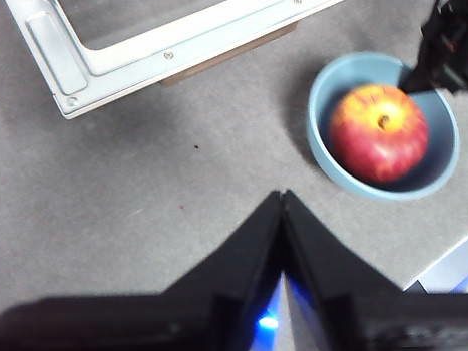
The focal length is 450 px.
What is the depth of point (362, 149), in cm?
33.5
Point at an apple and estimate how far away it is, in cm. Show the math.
Location: (379, 131)
Endpoints: (342, 99), (411, 167)
Apparent span = sqrt((411 - 342)^2 + (167 - 99)^2) = 97 px
True span: about 7.3 cm
Depth = focal length * true span / apparent span = 450 * 7.3 / 97 = 33.9 cm
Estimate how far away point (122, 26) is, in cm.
39.7
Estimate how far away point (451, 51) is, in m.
0.324
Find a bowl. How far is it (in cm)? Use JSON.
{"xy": [357, 69], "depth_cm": 36.9}
